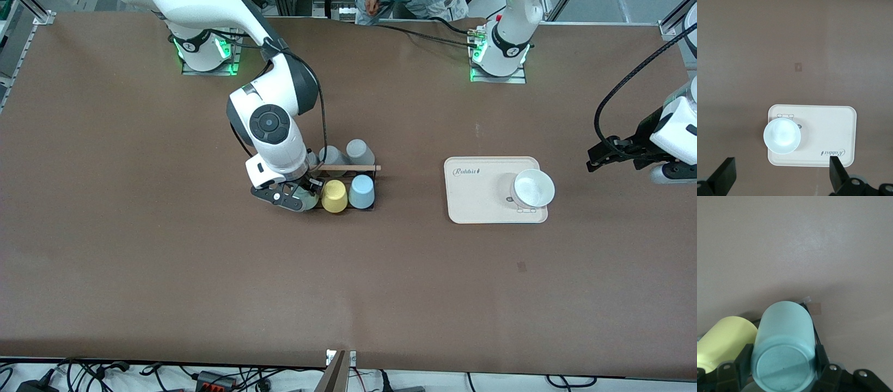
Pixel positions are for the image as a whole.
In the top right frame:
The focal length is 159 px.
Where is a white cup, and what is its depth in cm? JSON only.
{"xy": [783, 136], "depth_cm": 54.4}
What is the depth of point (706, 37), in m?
0.536
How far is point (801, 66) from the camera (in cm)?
54.2
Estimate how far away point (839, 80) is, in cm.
54.5
